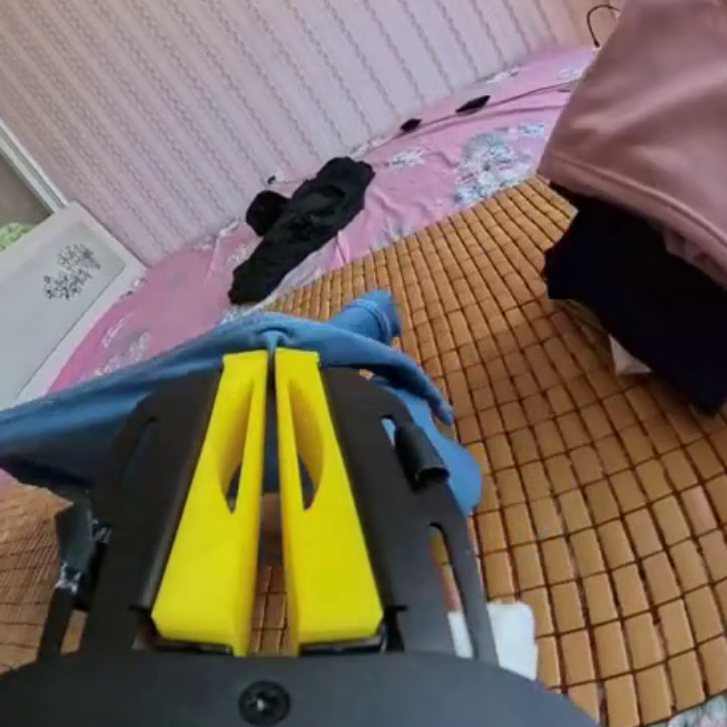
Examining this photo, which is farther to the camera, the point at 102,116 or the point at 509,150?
the point at 102,116

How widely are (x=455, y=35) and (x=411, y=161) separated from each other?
0.74 meters

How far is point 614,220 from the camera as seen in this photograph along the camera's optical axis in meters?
0.37

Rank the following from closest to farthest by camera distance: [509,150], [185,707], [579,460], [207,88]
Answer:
[185,707] → [579,460] → [509,150] → [207,88]

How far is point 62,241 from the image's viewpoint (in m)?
1.57

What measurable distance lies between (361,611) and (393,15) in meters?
1.86

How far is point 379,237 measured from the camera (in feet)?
3.02

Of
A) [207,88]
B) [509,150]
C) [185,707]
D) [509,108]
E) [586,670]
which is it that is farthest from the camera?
[207,88]

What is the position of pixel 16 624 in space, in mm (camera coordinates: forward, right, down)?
(510, -545, 446)

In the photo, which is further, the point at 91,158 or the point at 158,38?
the point at 91,158

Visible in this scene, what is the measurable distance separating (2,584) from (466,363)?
921 mm

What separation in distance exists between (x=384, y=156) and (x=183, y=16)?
1.00 meters

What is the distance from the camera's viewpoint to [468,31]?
1.41 metres

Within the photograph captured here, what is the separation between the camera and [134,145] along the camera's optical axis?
162.9 cm

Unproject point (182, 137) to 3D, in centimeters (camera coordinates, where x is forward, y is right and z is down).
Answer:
(162.6, -73.2, -96.3)

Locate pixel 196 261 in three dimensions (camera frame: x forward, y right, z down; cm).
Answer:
(157.7, -62.5, -39.0)

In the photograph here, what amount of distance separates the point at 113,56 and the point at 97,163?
1.650 feet

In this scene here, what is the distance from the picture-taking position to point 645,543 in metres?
0.29

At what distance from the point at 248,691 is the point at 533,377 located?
0.46 meters

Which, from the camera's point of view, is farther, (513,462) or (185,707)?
(513,462)

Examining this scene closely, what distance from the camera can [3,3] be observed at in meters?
1.11

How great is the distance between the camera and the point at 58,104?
1461 mm

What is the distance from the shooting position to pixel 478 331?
1.844 ft
